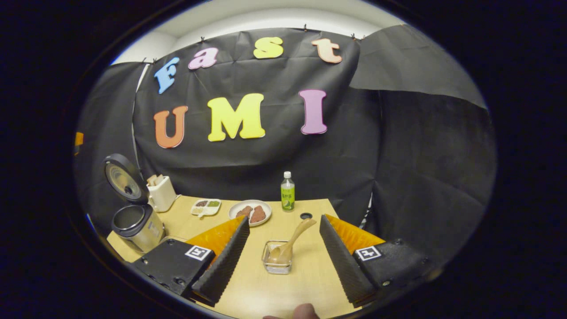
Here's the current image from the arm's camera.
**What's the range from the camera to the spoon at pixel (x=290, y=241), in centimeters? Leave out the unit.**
32.7

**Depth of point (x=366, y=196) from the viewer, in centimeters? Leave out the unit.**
87.4

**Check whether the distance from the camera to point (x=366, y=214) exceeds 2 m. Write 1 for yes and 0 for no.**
0

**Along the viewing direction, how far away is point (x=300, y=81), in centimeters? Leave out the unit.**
74.7

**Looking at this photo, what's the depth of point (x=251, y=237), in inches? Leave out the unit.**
18.1

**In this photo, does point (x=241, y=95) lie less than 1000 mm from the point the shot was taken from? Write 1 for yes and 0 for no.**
1

